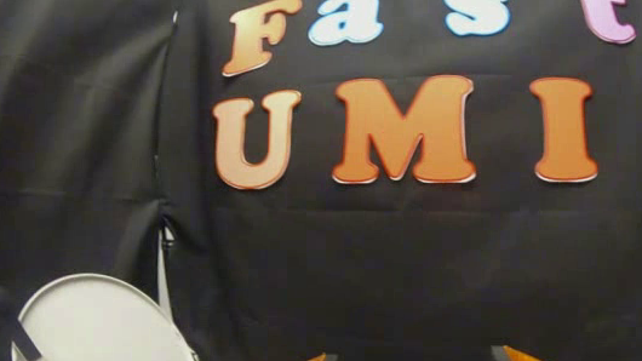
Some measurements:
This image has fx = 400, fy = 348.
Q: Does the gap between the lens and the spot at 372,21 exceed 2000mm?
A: No.
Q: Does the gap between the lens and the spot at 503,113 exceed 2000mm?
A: No.
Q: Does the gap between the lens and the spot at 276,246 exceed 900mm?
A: Yes.
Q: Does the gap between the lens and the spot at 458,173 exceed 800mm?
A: Yes.
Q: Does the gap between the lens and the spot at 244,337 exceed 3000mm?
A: No.
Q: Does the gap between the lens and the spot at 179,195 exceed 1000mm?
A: Yes.
